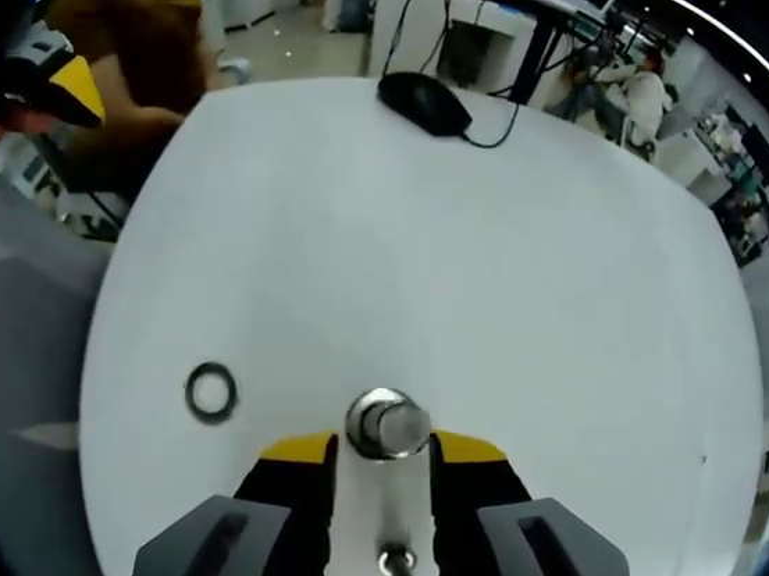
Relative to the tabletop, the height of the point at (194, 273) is 0.0 inches.
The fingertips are 0.8 inches off the tabletop.
